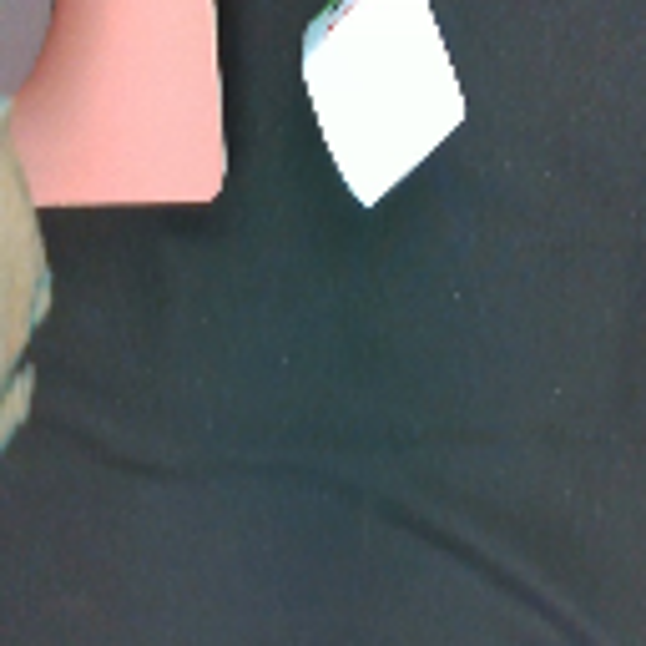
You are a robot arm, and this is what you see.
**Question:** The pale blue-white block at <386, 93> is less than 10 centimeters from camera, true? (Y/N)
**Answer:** N

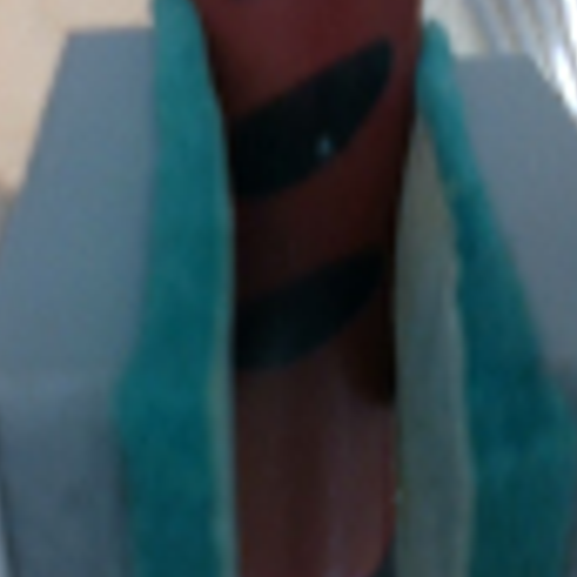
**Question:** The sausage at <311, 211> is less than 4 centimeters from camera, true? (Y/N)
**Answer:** N

